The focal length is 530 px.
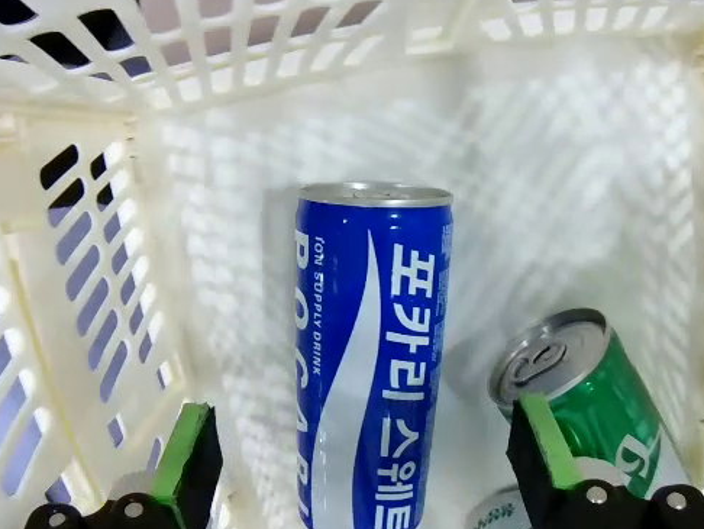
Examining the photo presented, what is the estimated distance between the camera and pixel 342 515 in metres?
0.166

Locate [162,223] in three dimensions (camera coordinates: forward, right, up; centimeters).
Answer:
(20.5, -7.7, 1.7)

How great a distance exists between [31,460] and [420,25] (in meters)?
0.158

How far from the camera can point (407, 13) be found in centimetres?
12.3

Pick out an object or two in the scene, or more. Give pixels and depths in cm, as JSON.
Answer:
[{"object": "green can", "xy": [584, 396], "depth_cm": 16.3}, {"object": "blue can", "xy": [370, 361], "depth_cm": 15.2}, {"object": "Shopping basket", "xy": [21, 287], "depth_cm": 12.0}]

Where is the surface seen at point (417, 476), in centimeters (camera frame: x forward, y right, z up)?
(16.7, 2.2, -7.1)

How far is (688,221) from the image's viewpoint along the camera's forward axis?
19.0 cm

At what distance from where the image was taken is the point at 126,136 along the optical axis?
0.187m

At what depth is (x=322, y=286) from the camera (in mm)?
151

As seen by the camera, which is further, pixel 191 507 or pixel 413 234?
pixel 413 234

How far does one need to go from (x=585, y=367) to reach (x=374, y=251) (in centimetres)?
8.6

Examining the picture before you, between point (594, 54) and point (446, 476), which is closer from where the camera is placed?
point (594, 54)

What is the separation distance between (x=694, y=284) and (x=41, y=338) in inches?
9.67

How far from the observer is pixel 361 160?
0.194m

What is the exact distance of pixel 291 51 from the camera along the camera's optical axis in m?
0.154

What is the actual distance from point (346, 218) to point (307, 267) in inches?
0.81

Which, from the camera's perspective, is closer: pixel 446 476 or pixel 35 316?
pixel 35 316

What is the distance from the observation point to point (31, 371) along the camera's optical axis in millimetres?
118
